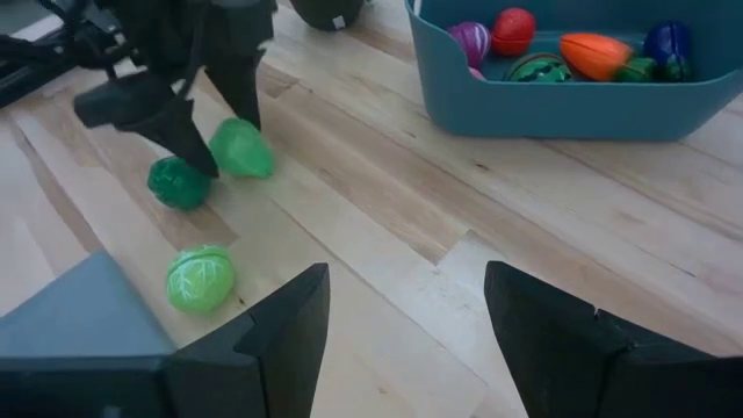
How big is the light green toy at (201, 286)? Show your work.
True size ≈ 4.8 cm
Opposite edges: (201, 246), (201, 312)
Apparent size = 312 − 246 = 66 px
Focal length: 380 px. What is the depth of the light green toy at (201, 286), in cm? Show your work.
Depth = focal length × true size / apparent size = 380 × 4.8 / 66 = 27.6 cm
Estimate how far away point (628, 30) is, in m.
0.395
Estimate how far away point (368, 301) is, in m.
0.284
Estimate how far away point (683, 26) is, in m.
0.358
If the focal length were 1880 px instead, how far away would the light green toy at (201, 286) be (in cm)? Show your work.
Depth = focal length × true size / apparent size = 1880 × 4.8 / 66 = 136.7 cm
